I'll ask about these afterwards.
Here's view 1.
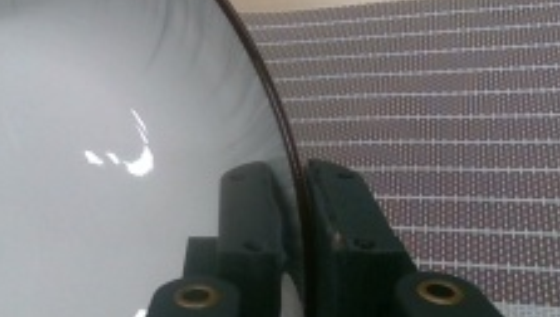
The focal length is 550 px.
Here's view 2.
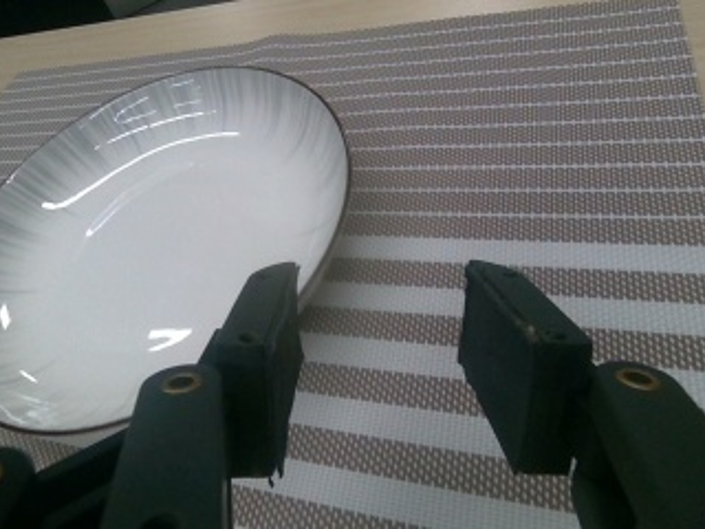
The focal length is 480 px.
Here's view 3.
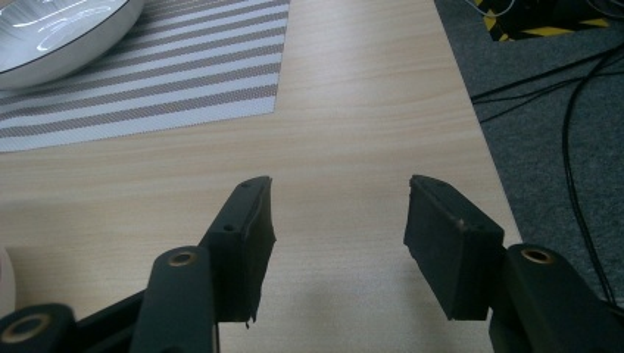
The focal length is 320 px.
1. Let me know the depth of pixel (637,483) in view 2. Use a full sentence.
Pixel (637,483) in view 2 lies at roughly 5.4 centimetres from the camera.
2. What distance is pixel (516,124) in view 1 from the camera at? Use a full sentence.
In camera coordinates, pixel (516,124) in view 1 has a depth of 21.4 centimetres.
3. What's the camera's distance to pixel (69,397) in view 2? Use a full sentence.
Relative to the camera, pixel (69,397) in view 2 sits at a depth of 18.3 centimetres.
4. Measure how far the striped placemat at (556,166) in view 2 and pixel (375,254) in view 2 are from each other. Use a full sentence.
The vector from the striped placemat at (556,166) in view 2 to pixel (375,254) in view 2 has a length of 8.4 centimetres.
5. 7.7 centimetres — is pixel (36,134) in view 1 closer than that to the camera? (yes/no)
no
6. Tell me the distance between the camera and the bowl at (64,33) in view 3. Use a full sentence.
In camera coordinates, the bowl at (64,33) in view 3 has a depth of 33.2 centimetres.
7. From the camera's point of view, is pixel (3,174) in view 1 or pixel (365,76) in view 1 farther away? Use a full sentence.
Of pixel (365,76) in view 1 and pixel (3,174) in view 1, the one with the larger depth is pixel (365,76) in view 1.
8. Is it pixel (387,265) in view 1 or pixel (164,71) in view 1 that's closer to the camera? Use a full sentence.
For pixel (387,265) in view 1 versus pixel (164,71) in view 1, closer to the camera is pixel (387,265) in view 1.
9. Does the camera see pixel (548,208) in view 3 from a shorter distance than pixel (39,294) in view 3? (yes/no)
no
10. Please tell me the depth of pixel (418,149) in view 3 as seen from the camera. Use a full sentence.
The camera is separated from pixel (418,149) in view 3 by 15.6 centimetres.
